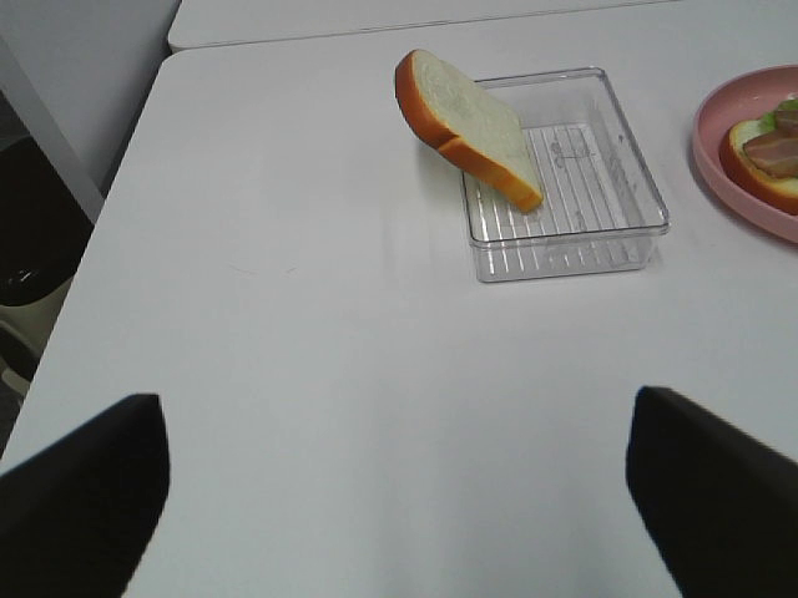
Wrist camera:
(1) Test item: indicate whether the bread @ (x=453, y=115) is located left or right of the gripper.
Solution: right
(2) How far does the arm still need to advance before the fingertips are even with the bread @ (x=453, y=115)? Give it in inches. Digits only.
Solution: 13.8
